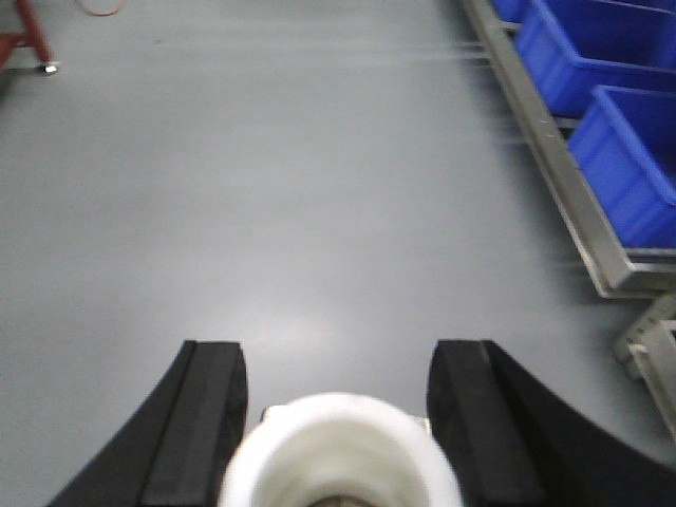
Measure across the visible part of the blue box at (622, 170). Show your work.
Actual span ≈ 37.8 cm
Endpoints: (622, 89), (622, 243)
Span in pixels = 243 − 89 = 154 px
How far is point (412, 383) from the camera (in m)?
1.209
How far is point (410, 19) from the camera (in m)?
2.277
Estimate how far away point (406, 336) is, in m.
1.288
